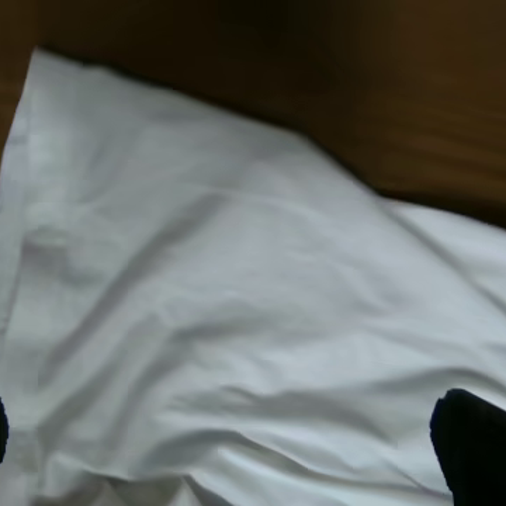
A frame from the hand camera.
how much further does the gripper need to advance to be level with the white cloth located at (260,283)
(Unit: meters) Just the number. 0.130
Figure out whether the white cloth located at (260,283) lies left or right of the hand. right
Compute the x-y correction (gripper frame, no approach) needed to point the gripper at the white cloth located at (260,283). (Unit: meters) right 0.021, down 0.043
